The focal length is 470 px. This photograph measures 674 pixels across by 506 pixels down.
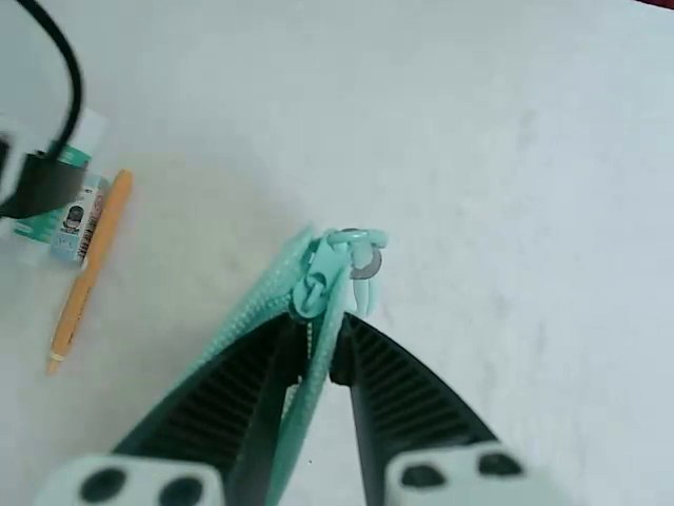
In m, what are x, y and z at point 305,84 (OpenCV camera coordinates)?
(-0.029, -0.115, 0.325)

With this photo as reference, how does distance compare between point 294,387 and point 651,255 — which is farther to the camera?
point 651,255

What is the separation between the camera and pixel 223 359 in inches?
4.37

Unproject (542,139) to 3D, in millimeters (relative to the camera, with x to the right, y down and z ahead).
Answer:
(135, -79, 330)

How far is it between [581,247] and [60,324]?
0.34 meters

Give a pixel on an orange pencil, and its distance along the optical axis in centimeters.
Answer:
(88, 270), 29.1 centimeters

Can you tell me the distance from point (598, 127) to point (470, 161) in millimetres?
96

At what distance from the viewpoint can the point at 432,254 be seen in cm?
31.7

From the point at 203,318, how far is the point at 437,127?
0.20 metres

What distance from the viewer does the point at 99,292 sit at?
301 mm

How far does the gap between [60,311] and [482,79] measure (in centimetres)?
31.8

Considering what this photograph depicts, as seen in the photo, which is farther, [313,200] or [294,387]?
[313,200]

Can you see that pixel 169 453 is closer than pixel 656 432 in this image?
Yes

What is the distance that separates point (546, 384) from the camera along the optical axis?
31.0 centimetres

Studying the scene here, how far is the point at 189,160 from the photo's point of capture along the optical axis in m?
0.31

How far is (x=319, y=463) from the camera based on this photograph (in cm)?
29.9

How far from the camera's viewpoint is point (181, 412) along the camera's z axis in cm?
9.3

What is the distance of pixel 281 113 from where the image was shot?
32.2 centimetres
